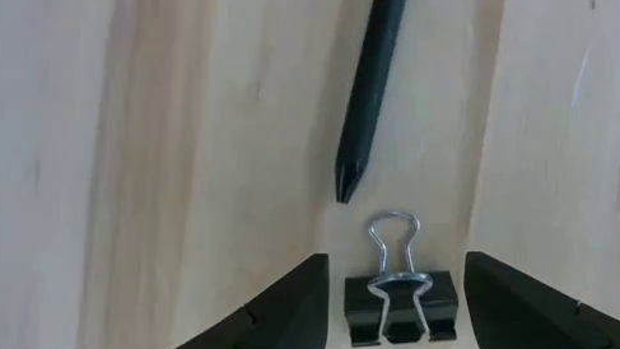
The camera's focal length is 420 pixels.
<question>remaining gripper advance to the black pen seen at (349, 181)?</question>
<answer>2.4 centimetres</answer>
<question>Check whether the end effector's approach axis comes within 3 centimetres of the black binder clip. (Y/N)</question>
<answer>Y</answer>
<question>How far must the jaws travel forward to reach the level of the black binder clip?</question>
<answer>1.0 centimetres</answer>
